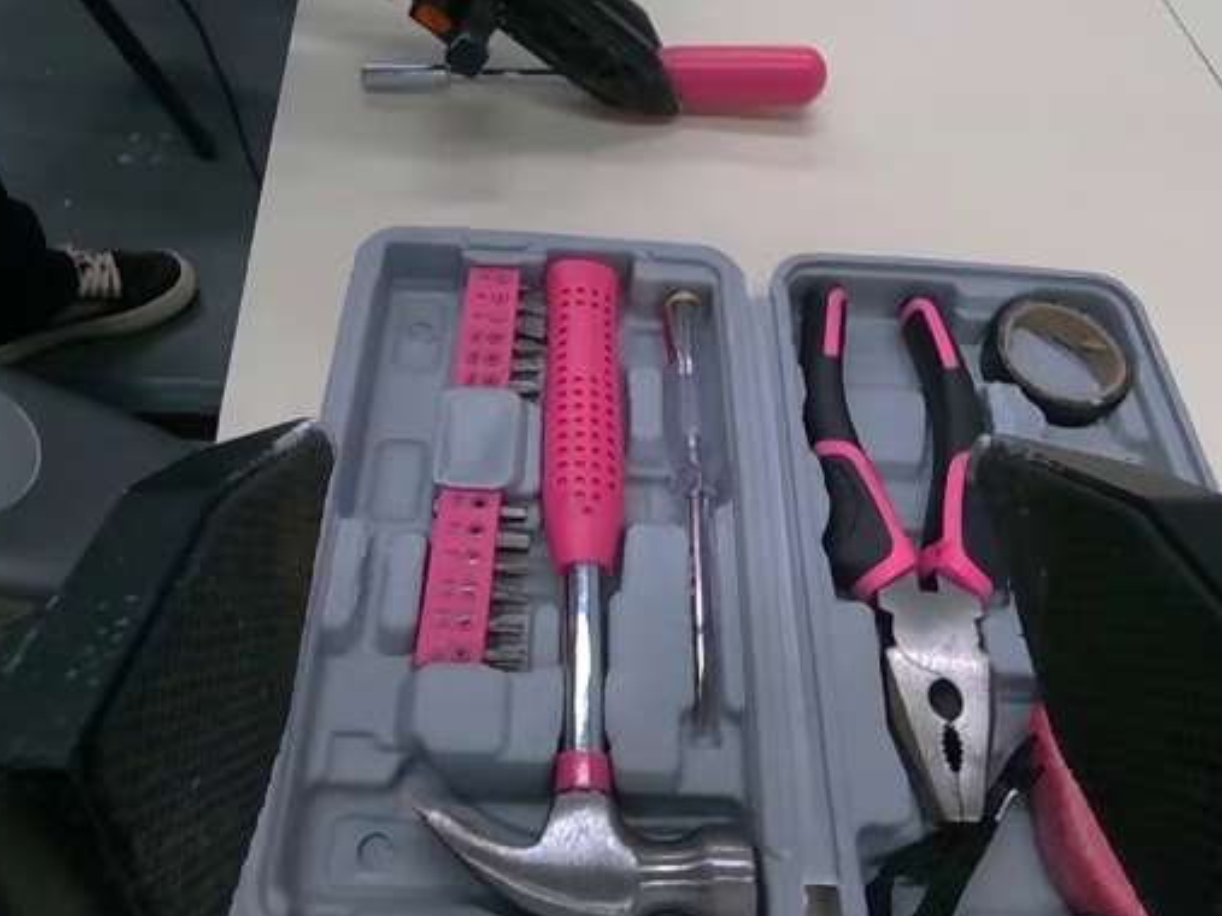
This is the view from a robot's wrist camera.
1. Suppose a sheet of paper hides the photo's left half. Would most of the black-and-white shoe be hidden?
Yes
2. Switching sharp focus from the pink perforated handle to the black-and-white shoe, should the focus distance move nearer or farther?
Farther
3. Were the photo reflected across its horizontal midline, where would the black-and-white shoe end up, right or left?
Left
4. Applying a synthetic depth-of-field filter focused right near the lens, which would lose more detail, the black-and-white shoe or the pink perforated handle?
The black-and-white shoe
